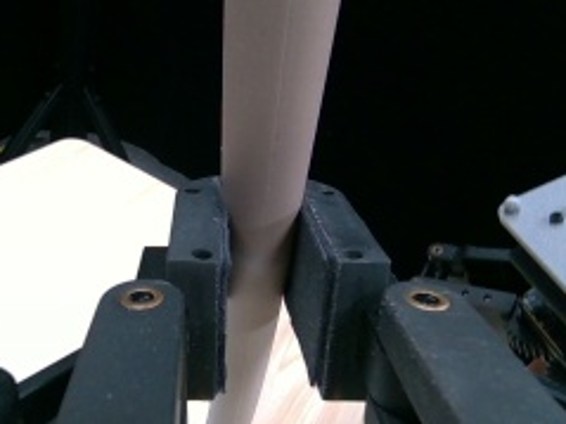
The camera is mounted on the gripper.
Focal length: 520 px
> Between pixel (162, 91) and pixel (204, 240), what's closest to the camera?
pixel (204, 240)
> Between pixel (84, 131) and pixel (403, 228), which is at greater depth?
pixel (84, 131)
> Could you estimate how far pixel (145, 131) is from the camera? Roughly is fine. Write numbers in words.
five feet
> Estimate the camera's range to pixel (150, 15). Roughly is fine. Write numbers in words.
four feet
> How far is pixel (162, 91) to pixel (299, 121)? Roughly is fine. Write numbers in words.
five feet
